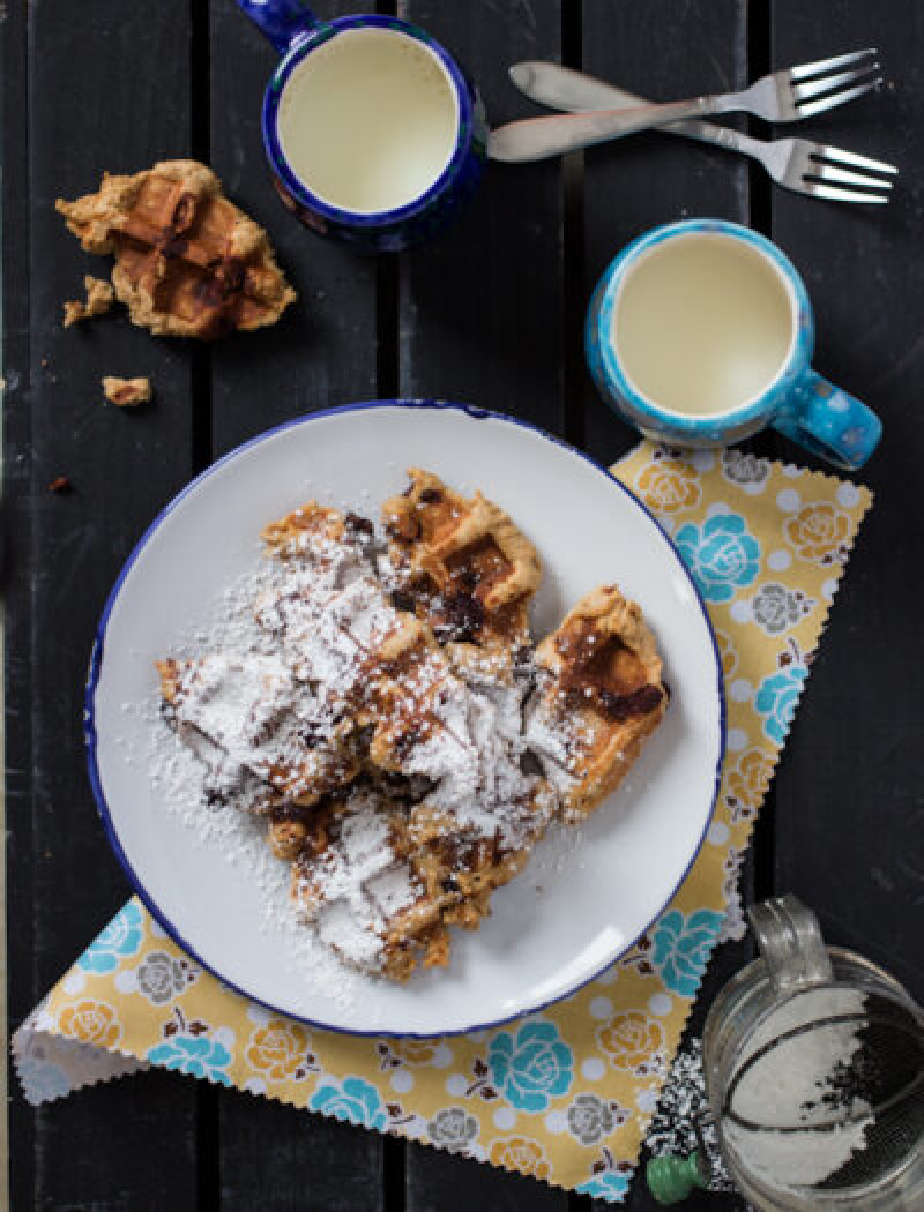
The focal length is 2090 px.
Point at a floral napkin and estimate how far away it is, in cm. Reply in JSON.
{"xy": [583, 1040], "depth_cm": 85.5}
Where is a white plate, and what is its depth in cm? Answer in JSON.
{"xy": [564, 869], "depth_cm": 83.5}
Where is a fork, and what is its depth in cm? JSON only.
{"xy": [756, 98], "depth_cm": 84.7}
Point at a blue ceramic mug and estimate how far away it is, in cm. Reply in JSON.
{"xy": [717, 345], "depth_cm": 82.1}
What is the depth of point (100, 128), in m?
0.857
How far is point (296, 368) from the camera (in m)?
0.856
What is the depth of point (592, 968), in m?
0.826
